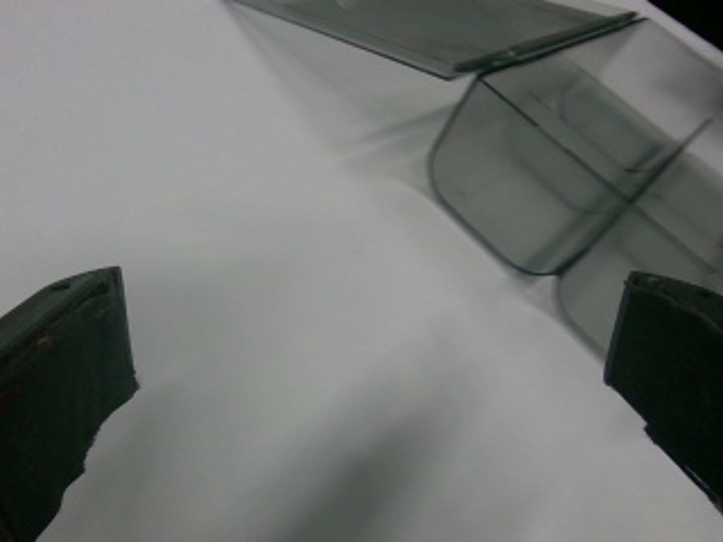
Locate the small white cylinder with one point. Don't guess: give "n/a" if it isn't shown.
n/a
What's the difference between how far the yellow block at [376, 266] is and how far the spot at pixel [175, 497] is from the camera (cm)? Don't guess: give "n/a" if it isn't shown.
n/a
Find the box and give the pixel. Don't guess: give "n/a" if it isn't shown.
[547, 184]
